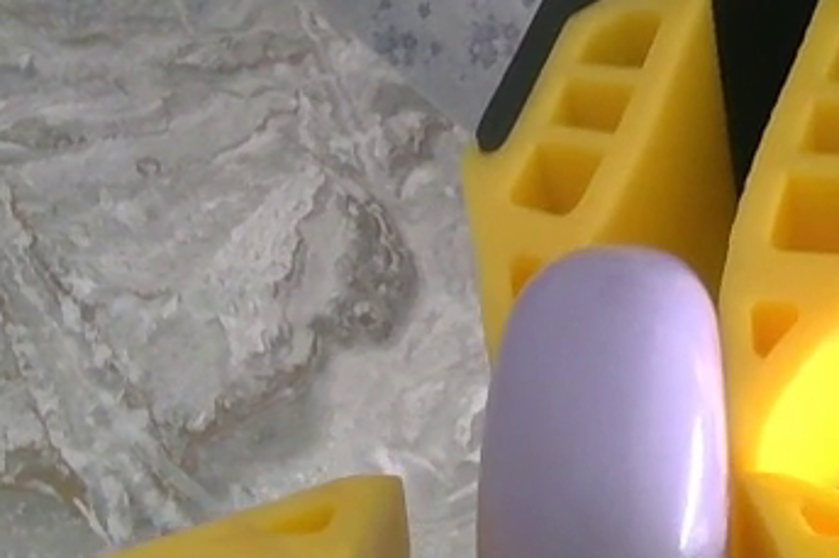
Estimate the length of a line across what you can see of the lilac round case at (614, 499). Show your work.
Physical span ≈ 1.9 cm
Endpoints: (479, 499), (725, 499)
Apparent span = 725 - 479 = 246 px
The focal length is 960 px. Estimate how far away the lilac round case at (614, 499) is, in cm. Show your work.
Distance = focal length × physical span / apparent span = 960 × 1.9 / 246 = 7.4 cm
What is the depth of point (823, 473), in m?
0.095
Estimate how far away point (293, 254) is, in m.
0.512
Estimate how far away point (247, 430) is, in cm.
42.4
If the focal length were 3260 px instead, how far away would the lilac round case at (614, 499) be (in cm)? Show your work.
Distance = focal length × physical span / apparent span = 3260 × 1.9 / 246 = 25.2 cm
